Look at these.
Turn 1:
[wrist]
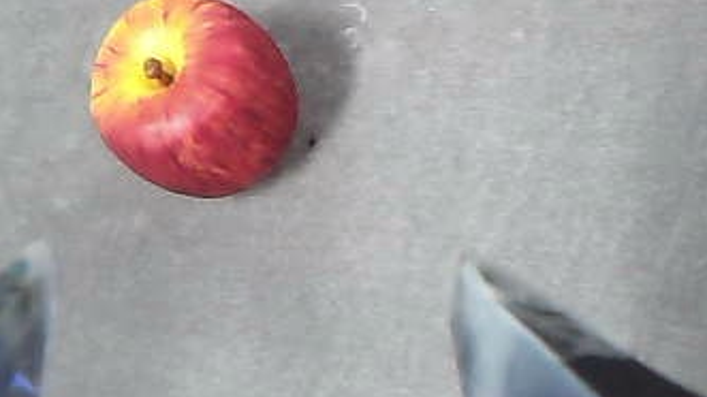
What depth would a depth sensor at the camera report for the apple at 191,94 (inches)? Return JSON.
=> {"answer_in": 12.5}
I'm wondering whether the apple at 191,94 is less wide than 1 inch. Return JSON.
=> {"answer": false}
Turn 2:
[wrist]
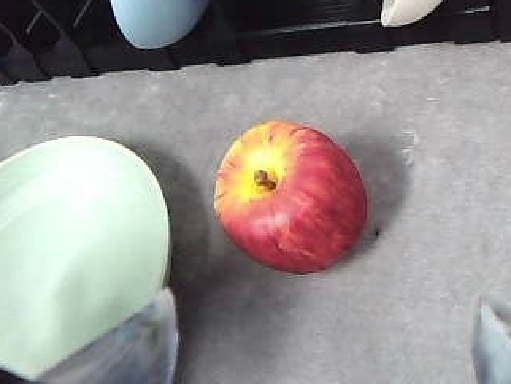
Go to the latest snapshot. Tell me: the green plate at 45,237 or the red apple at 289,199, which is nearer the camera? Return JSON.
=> {"answer": "red apple"}
